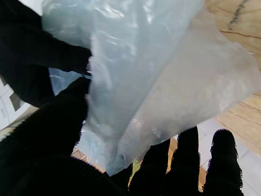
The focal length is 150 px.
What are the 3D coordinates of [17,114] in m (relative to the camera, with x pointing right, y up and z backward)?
(-0.576, -0.085, -0.809)

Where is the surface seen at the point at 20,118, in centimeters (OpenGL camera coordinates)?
(-54.7, -10.3, -79.0)

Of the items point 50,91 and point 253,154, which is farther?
point 253,154

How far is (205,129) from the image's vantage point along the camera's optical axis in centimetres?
42.3

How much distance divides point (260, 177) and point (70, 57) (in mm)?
470

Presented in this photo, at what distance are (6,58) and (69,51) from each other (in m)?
0.049

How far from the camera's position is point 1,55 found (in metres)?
0.128

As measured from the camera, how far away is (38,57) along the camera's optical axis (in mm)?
127

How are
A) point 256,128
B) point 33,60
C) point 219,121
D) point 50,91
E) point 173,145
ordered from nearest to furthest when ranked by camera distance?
point 33,60, point 50,91, point 256,128, point 219,121, point 173,145

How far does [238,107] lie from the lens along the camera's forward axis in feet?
0.833

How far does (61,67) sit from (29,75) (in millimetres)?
36

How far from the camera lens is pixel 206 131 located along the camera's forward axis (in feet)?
1.380

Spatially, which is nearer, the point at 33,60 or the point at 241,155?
the point at 33,60

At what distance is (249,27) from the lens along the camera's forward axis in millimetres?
140

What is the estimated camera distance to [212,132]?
0.411 metres

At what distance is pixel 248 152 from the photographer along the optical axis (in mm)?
353

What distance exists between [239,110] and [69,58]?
0.948 feet

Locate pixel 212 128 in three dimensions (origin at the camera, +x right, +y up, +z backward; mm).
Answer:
(242, -91, -415)

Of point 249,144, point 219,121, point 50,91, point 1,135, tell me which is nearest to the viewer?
point 50,91

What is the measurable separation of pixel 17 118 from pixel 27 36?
2.774ft

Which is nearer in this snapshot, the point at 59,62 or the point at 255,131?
the point at 59,62

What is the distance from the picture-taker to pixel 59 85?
155 millimetres

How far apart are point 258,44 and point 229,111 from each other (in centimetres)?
18.4
